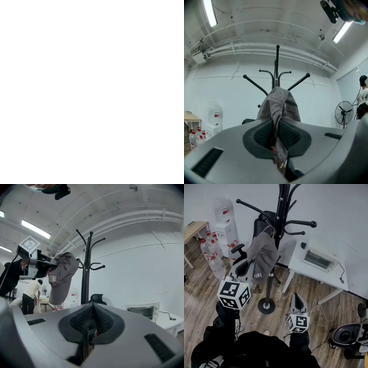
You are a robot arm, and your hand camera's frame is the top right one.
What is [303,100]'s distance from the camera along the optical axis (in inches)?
55.26

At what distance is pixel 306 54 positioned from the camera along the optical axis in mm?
1266

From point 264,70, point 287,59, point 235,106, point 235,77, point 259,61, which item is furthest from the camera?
point 287,59

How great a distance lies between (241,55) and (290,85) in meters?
2.166

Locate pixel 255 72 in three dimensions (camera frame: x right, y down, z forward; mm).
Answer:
(-606, -577, 1485)

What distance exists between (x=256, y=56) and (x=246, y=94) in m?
1.465

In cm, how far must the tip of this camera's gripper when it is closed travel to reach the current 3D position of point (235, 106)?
139.9

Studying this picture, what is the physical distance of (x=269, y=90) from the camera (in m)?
1.363

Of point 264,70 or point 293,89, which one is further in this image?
point 293,89

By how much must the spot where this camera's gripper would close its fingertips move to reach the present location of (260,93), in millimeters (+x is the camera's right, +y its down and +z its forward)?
(-388, -20, 1188)

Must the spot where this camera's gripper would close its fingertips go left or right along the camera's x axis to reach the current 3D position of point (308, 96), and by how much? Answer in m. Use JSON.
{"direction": "right", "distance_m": 0.945}

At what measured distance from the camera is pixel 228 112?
1.005 meters

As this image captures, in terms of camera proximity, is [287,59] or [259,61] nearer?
[259,61]

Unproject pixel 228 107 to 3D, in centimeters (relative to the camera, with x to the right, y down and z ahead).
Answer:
(-116.3, 39.7, 103.6)

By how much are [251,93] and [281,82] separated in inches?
32.97

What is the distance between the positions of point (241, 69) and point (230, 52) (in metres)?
0.694

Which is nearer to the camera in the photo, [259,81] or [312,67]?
[259,81]

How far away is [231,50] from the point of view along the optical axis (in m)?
1.083

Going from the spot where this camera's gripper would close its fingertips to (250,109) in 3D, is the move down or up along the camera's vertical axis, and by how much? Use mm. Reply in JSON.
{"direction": "down", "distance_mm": 348}

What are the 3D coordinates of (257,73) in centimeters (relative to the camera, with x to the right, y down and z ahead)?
(-52.6, -53.8, 148.3)

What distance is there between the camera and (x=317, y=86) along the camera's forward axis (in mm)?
1676

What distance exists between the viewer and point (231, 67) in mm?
1412

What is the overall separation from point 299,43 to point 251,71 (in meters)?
1.885

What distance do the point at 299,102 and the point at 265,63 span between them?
1.592m

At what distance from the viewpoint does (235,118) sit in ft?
3.296

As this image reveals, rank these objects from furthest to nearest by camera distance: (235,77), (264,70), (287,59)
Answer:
(287,59) > (235,77) > (264,70)

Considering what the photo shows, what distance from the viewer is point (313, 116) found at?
1289 millimetres
